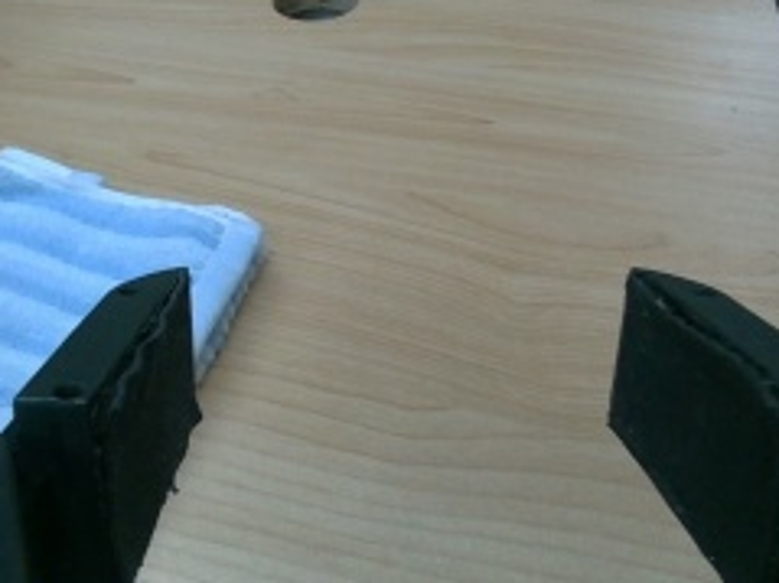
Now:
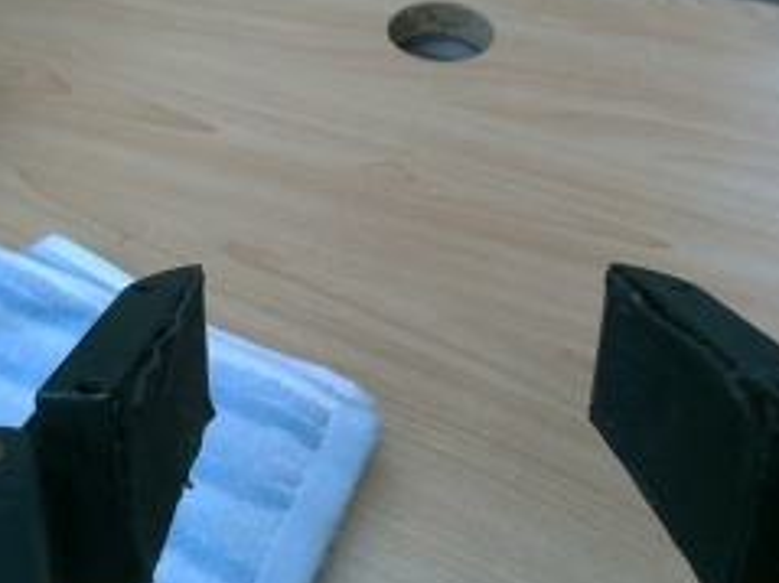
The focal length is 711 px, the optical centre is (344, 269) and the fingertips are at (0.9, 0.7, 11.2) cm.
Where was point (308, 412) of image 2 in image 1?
[207, 224]
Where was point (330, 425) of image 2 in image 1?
[225, 233]
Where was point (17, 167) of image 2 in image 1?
out of view
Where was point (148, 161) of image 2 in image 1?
[81, 105]
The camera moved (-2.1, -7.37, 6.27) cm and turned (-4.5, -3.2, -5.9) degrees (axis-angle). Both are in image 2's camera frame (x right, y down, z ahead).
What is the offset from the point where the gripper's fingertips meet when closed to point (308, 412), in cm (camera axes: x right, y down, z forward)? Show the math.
In image 1: (207, 224)
Lens distortion: small
Without the rotation = (207, 224) rotated by (4.5, 3.2, 5.9) degrees = (255, 156)
Disparity in y = 156 - 412 = -256 px
Pixels from centre = 156 - 269 = -113 px
Depth = (focal length * move down - pixels from centre * move ahead) / disparity = (711 * (-7.37) - (-113) * 6.27) / (-256) = (-5240.07 - (-708.51)) / (-256) = -4531.56 / (-256) = 17.7 cm
Right of the camera = (x - centre x) * depth / focal length = (308 - 344) * 17.7 / 711 = -0.9 cm
Down from the camera = (y - centre y) * depth / focal length = (412 - 269) * 17.7 / 711 = 3.6 cm
Offset = (right, down, depth) - fingertips = (-0.9, 3.6, 17.7) - (0.9, 0.7, 11.2) = (-1.8, 2.9, 6.5) cm
Is that point where the fingertips would close? no
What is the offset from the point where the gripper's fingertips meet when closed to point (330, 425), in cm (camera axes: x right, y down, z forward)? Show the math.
In image 1: (225, 233)
Lens distortion: small
Without the rotation = (225, 233) rotated by (4.5, 3.2, 5.9) degrees = (272, 167)
Disparity in y = 167 - 425 = -258 px
Pixels from centre = 167 - 269 = -102 px
Depth = (focal length * move down - pixels from centre * move ahead) / disparity = (711 * (-7.37) - (-102) * 6.27) / (-258) = (-5240.07 - (-639.54)) / (-258) = -4600.53 / (-258) = 17.8 cm
Right of the camera = (x - centre x) * depth / focal length = (330 - 344) * 17.8 / 711 = -0.4 cm
Down from the camera = (y - centre y) * depth / focal length = (425 - 269) * 17.8 / 711 = 3.9 cm
Offset = (right, down, depth) - fingertips = (-0.4, 3.9, 17.8) - (0.9, 0.7, 11.2) = (-1.3, 3.2, 6.6) cm
Is that point where the fingertips would close? no
